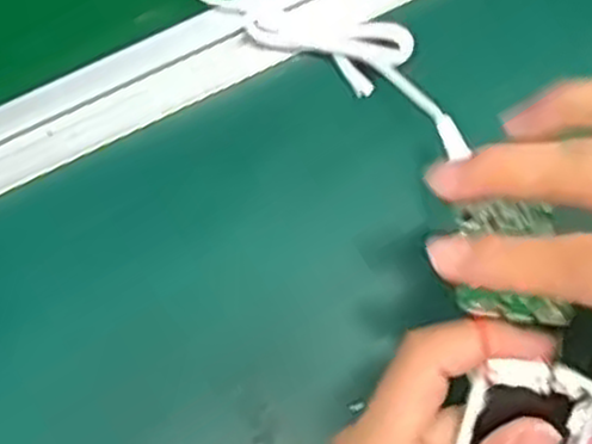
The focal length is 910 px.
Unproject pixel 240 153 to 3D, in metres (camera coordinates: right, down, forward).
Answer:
(-0.025, -0.032, 0.416)

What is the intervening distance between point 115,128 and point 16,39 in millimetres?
144

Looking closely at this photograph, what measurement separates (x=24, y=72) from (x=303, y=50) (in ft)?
0.66

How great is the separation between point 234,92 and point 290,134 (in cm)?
3.3

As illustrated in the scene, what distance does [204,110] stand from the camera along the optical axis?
1.371 ft

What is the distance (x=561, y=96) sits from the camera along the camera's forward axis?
27.5cm

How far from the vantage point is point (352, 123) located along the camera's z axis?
400mm

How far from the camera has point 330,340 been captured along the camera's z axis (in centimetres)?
38.1

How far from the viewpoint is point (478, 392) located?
0.963ft

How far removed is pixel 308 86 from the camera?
1.331ft

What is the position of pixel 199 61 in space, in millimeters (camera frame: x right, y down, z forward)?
(-44, -74, 417)

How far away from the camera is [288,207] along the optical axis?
408 mm

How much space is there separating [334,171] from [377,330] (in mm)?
72

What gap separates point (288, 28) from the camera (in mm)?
403

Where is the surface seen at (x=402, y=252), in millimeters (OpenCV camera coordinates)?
(45, 12, 384)

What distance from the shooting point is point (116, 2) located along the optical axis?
1.778 feet
